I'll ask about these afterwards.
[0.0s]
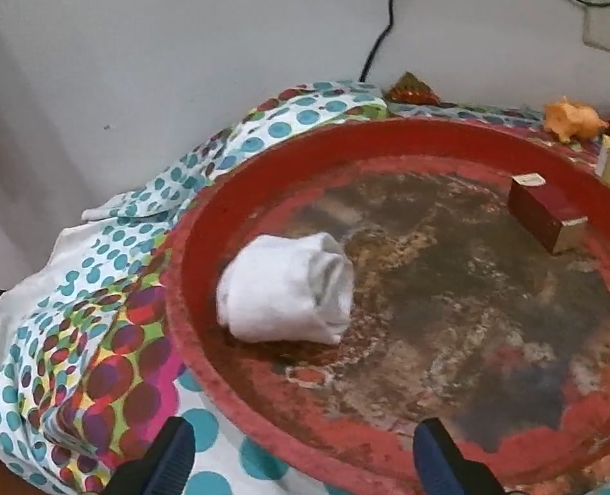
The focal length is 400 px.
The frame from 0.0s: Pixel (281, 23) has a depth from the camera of 47.6 cm.
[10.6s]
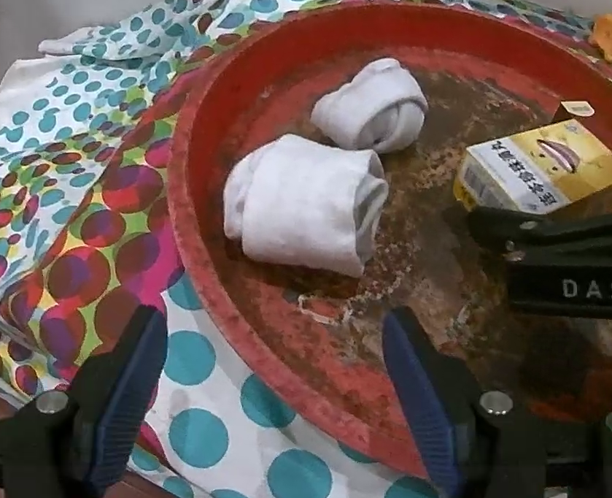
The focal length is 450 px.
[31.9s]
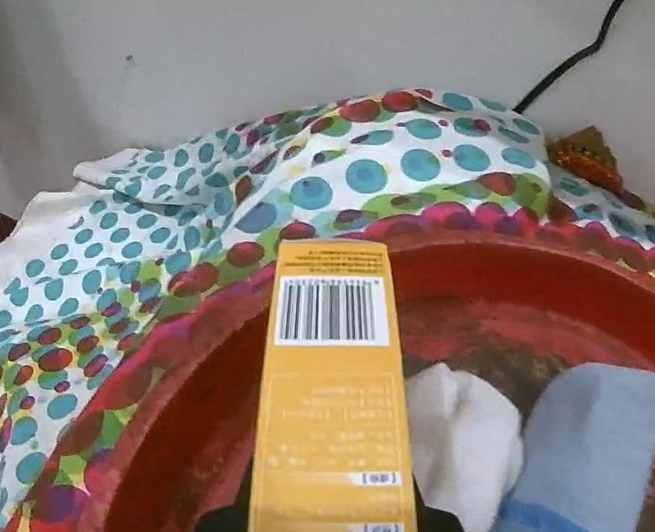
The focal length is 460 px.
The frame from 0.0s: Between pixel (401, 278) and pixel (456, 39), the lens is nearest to pixel (401, 278).
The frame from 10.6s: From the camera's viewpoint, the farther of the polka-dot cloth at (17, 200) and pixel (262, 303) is the polka-dot cloth at (17, 200).
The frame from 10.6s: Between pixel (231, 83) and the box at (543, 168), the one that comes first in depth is the box at (543, 168).
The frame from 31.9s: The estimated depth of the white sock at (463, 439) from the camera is 13.0 cm.
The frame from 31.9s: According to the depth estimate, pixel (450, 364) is 20.2 cm from the camera.
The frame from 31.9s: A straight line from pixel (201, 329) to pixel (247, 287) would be 4.8 cm long.
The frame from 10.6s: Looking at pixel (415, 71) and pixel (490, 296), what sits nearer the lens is pixel (490, 296).
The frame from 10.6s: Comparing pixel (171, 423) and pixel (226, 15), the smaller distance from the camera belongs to pixel (171, 423).
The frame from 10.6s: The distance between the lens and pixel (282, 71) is 29.0 cm.
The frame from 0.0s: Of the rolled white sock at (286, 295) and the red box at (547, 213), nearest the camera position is the rolled white sock.
